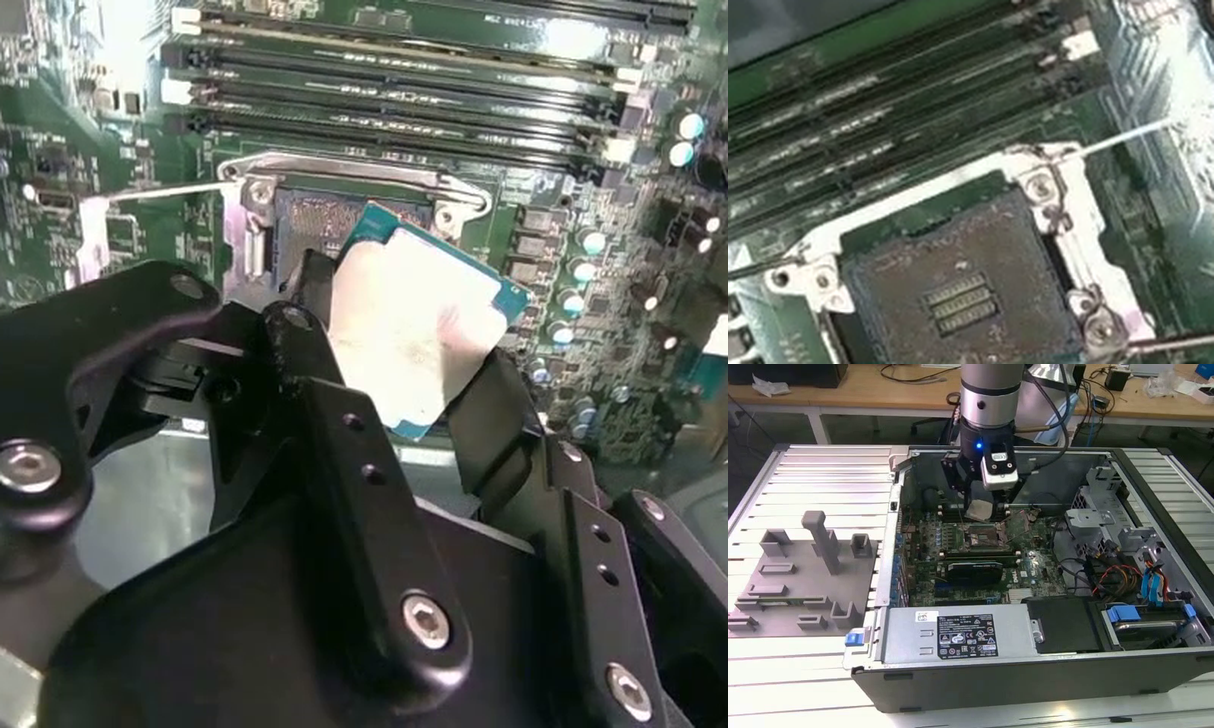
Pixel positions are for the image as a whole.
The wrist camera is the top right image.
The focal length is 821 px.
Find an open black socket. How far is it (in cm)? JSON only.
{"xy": [952, 302], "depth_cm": 24.6}
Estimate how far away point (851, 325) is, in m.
0.247
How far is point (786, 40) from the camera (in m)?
0.246
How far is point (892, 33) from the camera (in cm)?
24.9
